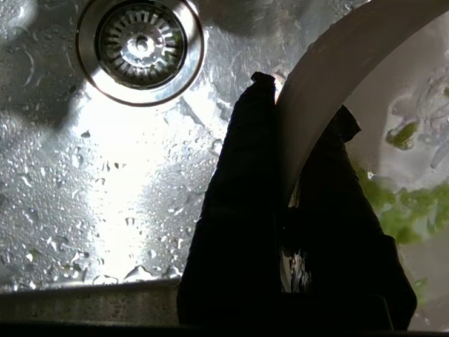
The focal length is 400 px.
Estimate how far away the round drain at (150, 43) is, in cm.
38.4
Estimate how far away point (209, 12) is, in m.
0.400
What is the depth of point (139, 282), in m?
0.463
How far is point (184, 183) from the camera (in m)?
0.446
